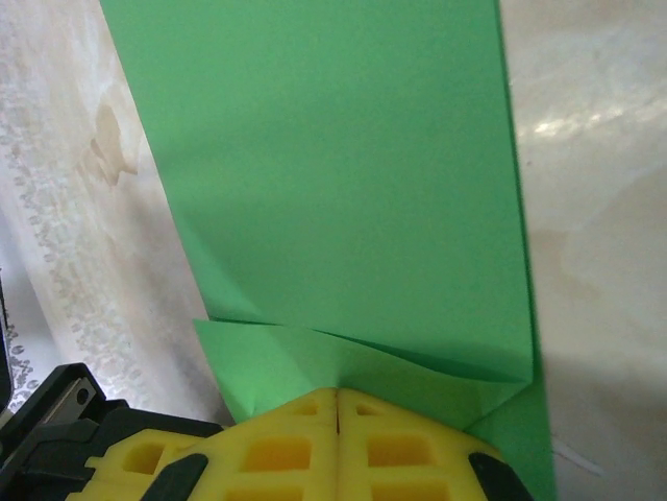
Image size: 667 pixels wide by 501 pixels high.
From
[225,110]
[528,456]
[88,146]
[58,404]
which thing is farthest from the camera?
[88,146]

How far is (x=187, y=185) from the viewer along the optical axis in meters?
0.116

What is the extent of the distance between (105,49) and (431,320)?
130 mm

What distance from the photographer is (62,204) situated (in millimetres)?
251

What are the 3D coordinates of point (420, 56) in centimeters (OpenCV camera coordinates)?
(1.2, -2.6, 5.4)

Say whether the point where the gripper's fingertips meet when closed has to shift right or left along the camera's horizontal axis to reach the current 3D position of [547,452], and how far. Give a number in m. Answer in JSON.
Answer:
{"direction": "right", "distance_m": 0.031}

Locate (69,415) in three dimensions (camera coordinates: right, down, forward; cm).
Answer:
(-9.8, 5.9, 15.0)

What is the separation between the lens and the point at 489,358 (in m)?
0.061

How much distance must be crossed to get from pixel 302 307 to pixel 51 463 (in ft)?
0.306

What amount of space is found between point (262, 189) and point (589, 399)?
0.229ft

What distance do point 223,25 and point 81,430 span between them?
12.5 centimetres

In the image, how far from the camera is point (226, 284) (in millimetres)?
118

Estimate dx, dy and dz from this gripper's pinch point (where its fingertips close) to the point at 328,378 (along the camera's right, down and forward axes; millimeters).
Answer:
(-2, -7, 1)

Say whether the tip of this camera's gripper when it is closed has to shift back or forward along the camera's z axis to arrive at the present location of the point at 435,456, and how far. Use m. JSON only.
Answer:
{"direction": "back", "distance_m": 0.029}

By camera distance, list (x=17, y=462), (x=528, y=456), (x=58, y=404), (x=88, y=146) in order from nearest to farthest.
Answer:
1. (x=528, y=456)
2. (x=17, y=462)
3. (x=58, y=404)
4. (x=88, y=146)

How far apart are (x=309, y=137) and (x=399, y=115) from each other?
2.0cm

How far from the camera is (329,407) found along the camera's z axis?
0.080m

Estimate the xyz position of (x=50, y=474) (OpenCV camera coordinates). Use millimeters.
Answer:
(-81, 63, 116)

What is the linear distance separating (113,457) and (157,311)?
0.065m

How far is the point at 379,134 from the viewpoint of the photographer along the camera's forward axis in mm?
63

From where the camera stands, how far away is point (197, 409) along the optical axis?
180 millimetres

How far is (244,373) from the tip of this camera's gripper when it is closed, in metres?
0.043

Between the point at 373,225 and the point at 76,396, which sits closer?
the point at 373,225

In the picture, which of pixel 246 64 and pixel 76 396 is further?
pixel 76 396

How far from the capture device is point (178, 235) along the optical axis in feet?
0.434

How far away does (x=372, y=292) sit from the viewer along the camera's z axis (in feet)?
0.246

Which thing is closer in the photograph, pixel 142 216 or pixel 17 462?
pixel 17 462
